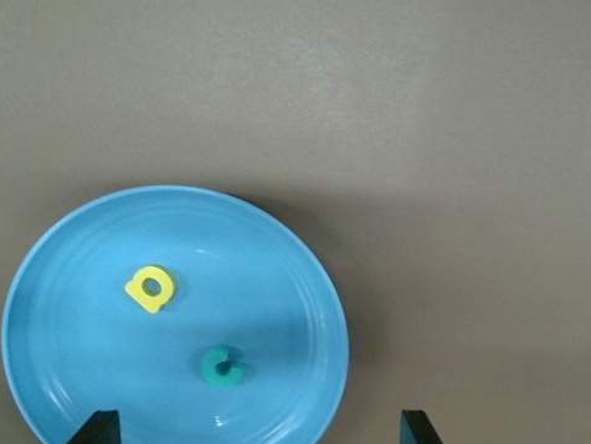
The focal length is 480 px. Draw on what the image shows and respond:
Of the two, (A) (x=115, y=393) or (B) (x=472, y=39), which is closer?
(B) (x=472, y=39)

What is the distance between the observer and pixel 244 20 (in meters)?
0.261

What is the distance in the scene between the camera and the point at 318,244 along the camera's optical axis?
285 millimetres

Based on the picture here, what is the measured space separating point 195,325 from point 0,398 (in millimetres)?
137

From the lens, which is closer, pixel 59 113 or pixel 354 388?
pixel 59 113

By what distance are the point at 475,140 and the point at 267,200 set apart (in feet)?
0.410

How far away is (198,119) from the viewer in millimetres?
270

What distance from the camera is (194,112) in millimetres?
269

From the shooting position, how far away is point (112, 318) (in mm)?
281

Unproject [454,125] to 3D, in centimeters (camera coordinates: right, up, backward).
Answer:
(9.1, 5.5, -27.5)

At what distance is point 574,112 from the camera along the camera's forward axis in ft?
0.905

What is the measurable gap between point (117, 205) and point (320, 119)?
0.123 metres

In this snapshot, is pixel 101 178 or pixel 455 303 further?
pixel 455 303

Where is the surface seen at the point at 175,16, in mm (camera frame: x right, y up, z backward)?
(-65, 111, -260)

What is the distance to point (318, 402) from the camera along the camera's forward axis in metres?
0.283

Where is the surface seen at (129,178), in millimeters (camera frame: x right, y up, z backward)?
(-96, 25, -274)

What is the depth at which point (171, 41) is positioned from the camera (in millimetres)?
262

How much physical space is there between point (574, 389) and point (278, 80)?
27.3 centimetres

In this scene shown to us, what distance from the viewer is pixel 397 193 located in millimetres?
281

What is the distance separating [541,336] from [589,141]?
0.123 m

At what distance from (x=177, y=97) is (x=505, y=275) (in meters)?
0.222
